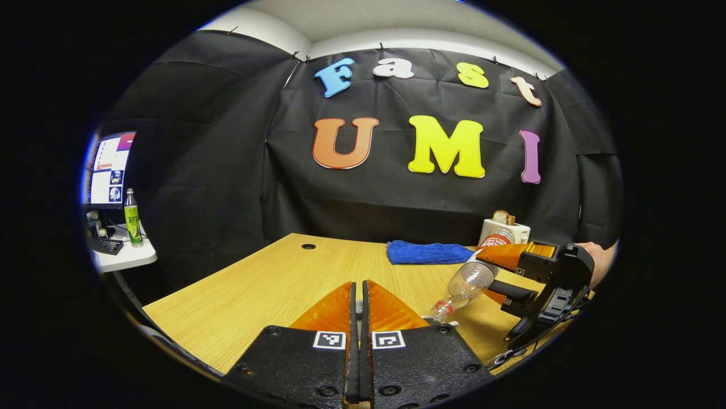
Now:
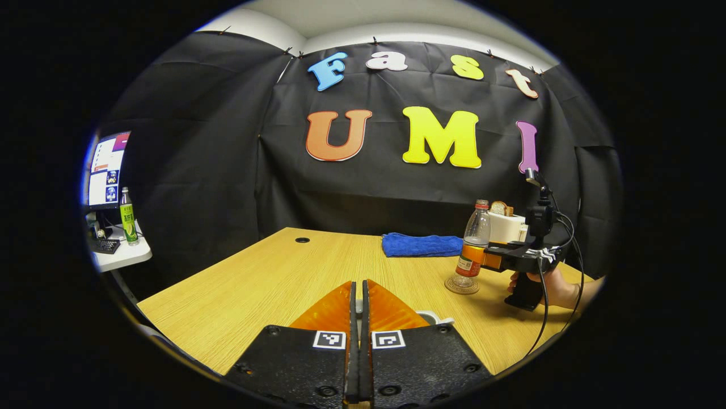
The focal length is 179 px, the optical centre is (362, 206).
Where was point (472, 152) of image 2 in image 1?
[476, 162]
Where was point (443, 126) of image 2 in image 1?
[448, 135]
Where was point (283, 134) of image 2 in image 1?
[290, 140]
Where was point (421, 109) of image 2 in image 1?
[427, 118]
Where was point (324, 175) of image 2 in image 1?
[330, 183]
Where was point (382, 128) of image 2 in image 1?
[388, 137]
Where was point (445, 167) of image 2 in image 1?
[449, 177]
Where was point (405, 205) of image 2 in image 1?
[410, 213]
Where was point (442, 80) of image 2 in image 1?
[447, 89]
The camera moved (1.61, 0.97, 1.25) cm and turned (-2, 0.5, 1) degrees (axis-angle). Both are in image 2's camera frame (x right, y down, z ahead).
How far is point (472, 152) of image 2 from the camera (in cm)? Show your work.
In image 1: (476, 162)
Lens distortion: too large to triangulate
Estimated depth: about 61.9 cm
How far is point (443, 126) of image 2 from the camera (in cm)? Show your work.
In image 1: (448, 135)
Lens distortion: too large to triangulate
Estimated depth: about 64.2 cm
